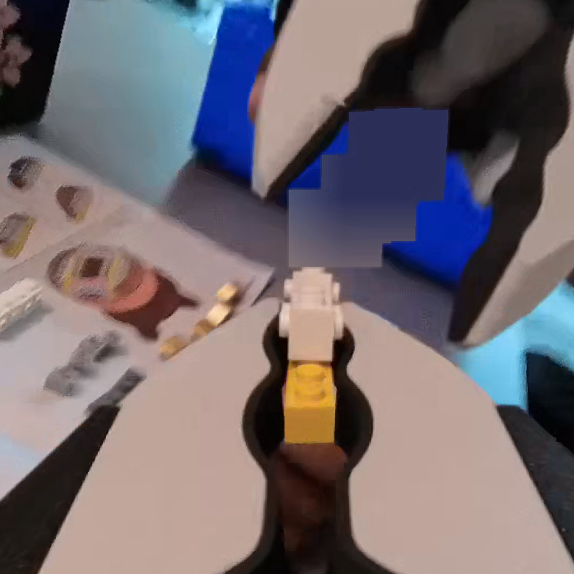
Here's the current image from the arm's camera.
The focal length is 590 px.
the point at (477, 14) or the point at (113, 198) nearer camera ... The point at (477, 14).
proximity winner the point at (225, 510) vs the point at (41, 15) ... The point at (225, 510).
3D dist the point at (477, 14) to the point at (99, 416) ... 6.0 in.
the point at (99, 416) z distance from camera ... 3.7 in.
